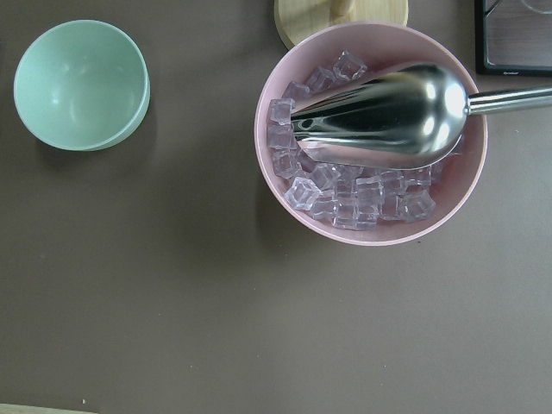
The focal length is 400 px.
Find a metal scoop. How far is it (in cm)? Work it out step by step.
Position in the image: (401, 120)
Edges: (408, 67), (438, 160)
Apparent span = sqrt((438 - 408)^2 + (160 - 67)^2) = 98 px
Actual span: about 8.2 cm
Distance from the camera = focal length * actual span / apparent span = 400 * 8.2 / 98 = 33.5 cm
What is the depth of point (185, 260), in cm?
42.7
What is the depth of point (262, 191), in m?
0.434
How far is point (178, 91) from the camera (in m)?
0.449
